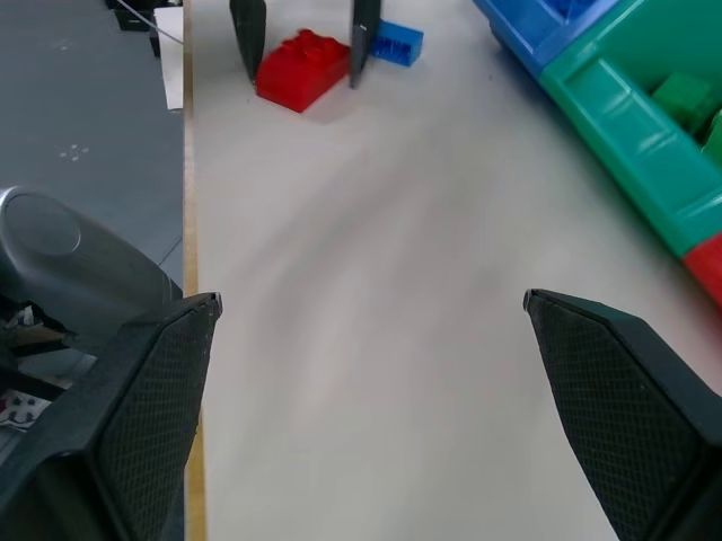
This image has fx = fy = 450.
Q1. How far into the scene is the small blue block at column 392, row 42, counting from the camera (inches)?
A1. 10.7

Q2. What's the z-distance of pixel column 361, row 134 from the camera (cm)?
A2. 23.7

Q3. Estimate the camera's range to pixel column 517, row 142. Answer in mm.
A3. 239

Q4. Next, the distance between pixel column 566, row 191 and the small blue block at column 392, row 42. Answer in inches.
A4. 5.5

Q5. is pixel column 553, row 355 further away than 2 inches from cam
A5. yes

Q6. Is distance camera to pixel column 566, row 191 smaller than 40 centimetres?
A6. yes

